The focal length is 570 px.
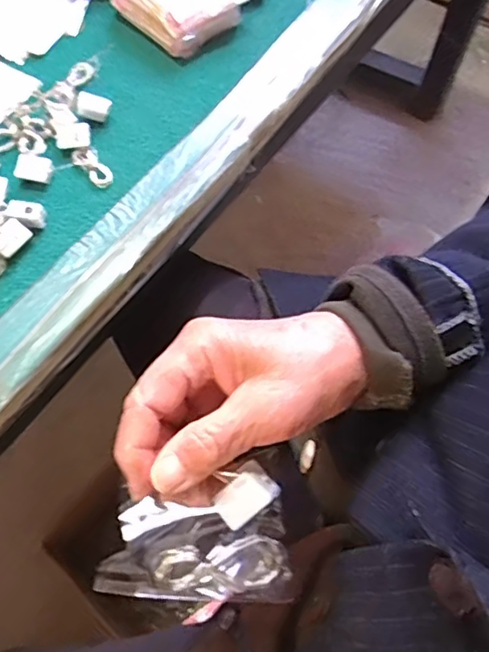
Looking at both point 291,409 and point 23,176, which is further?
point 23,176

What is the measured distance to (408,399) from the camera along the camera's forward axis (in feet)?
0.934

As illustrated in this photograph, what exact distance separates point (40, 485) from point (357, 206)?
30.83 inches

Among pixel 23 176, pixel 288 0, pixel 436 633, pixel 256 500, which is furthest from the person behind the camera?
pixel 288 0

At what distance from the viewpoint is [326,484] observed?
369 mm

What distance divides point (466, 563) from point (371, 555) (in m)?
0.047

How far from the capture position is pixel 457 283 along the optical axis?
288mm

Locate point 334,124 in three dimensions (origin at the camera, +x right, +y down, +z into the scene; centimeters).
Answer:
(20.0, -45.9, 126.7)

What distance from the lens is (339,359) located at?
0.270m

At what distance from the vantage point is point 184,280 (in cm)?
56.8

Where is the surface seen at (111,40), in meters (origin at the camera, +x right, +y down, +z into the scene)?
(-0.131, -0.283, 0.519)

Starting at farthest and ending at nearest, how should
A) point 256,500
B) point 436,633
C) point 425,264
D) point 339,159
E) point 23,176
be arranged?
point 339,159 → point 23,176 → point 425,264 → point 256,500 → point 436,633

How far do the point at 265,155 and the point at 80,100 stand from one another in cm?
80.3

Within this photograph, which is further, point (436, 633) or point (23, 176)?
point (23, 176)

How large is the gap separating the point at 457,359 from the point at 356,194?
3.082 ft

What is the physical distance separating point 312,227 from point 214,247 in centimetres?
20.5

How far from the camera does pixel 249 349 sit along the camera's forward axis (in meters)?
0.265

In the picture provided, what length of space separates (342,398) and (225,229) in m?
0.836

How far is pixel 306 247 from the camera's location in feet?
3.614

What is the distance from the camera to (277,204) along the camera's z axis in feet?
3.735

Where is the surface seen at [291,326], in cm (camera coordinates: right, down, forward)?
(2.1, -0.1, 27.7)

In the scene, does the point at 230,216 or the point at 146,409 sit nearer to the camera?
the point at 146,409

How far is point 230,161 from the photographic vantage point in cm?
47.7
